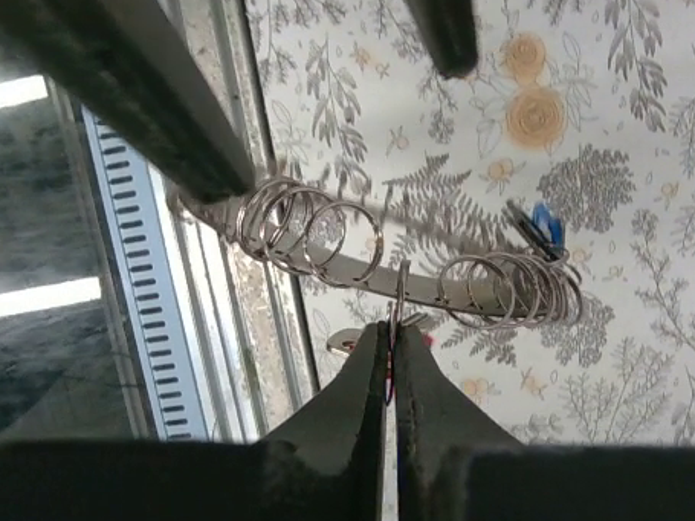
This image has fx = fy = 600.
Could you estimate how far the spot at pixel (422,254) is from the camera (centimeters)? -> 41.7 cm
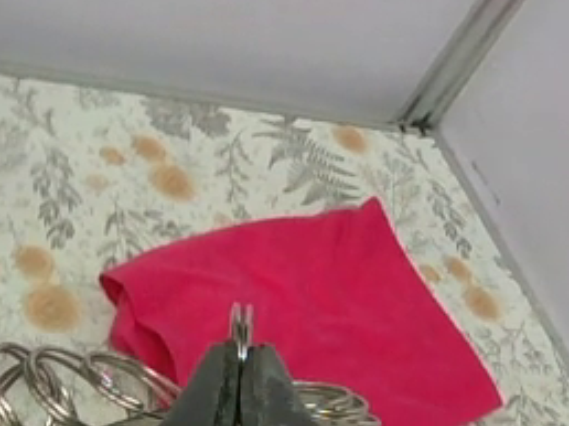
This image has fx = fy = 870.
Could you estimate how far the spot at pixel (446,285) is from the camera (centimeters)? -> 79.1 cm
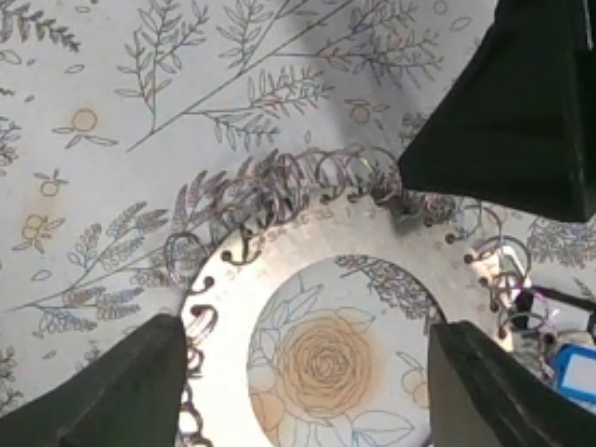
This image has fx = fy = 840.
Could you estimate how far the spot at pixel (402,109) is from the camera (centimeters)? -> 34.3 cm
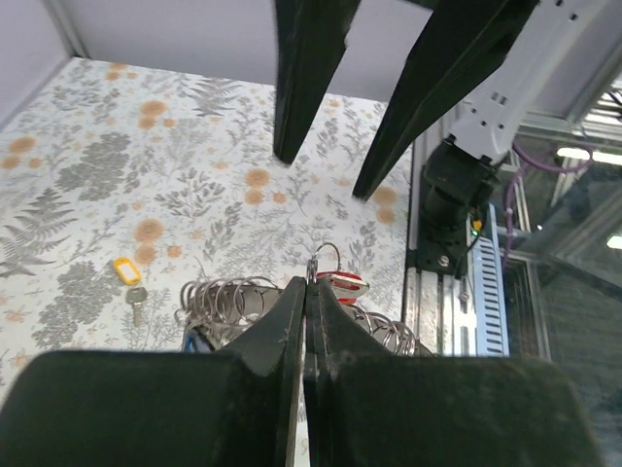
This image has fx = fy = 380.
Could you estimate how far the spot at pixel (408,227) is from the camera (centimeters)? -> 56.7 cm
